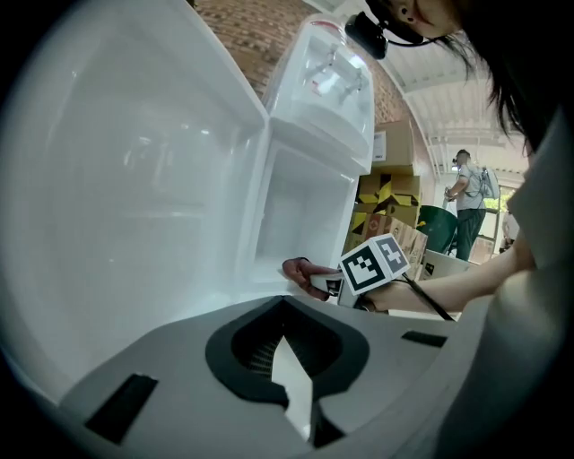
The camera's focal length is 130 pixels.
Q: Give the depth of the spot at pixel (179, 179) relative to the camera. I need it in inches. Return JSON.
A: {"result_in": 5.1}
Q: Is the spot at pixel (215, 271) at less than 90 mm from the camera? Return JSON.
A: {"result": false}
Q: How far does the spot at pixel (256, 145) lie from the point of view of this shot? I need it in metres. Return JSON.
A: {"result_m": 0.189}
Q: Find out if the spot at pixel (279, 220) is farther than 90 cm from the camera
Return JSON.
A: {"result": false}
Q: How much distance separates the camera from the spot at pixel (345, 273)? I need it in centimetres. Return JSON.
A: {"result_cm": 19.7}
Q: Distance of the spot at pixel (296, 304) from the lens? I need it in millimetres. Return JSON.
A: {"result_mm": 87}
